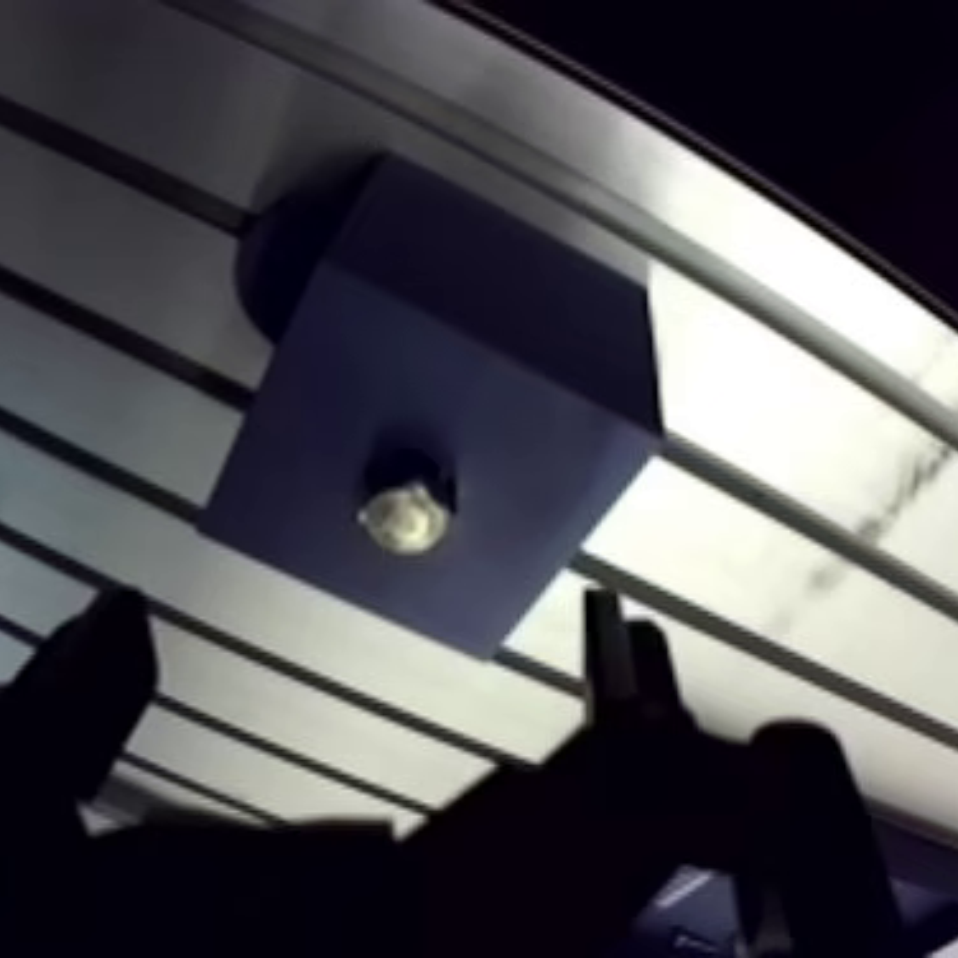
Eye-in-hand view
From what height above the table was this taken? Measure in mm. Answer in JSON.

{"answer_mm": 227}

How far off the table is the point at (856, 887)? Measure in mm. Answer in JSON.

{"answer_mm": 176}

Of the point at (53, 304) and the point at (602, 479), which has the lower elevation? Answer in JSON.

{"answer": "point at (53, 304)"}

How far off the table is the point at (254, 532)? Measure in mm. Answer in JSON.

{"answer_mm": 71}

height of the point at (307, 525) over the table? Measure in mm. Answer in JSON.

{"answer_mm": 71}

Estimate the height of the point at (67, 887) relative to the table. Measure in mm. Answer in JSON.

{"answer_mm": 186}

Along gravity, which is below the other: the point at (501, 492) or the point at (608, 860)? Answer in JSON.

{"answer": "point at (501, 492)"}

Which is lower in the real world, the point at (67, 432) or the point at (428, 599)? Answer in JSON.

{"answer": "point at (67, 432)"}

